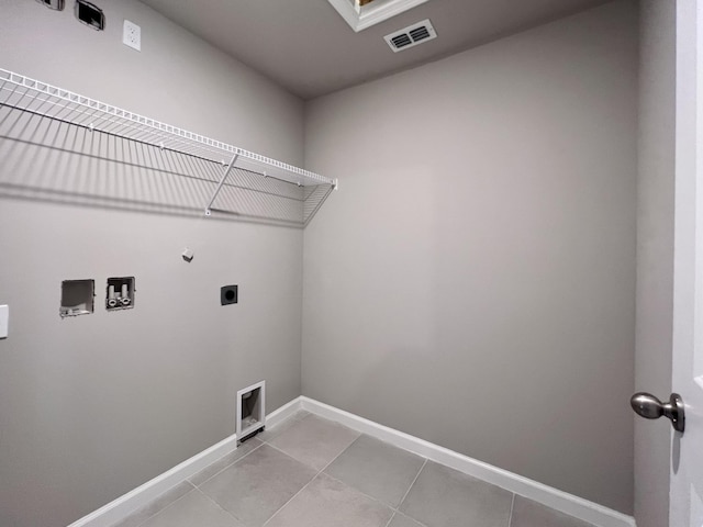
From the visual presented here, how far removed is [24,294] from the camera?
3.74ft

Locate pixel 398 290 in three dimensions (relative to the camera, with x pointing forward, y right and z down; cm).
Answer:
(197, 31, 18)

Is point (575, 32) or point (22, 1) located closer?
point (22, 1)

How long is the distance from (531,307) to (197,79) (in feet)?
7.33

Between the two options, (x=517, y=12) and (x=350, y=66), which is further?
(x=350, y=66)

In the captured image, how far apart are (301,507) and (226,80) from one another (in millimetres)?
2432

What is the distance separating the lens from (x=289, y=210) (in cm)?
229

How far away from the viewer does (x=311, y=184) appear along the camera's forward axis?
7.74 feet

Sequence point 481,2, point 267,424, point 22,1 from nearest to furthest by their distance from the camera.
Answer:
point 22,1
point 481,2
point 267,424

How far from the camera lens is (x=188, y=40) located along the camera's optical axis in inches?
64.1

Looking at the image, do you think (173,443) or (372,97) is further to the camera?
(372,97)

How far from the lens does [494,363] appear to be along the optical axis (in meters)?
1.65

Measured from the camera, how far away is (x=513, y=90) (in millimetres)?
1593

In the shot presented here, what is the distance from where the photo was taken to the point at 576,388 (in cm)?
145

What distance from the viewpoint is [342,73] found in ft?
6.57

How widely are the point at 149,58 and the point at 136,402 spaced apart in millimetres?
1713

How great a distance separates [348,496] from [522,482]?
0.92m

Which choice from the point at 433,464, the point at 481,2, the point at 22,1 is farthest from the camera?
the point at 433,464

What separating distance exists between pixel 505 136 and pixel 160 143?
183 cm

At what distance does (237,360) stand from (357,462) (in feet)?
3.22

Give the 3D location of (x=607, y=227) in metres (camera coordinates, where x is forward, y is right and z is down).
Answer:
(1.38, 1.20, -0.17)

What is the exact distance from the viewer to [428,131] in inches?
72.7

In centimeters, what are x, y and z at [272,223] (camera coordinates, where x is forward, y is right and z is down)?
(216, -58, -29)
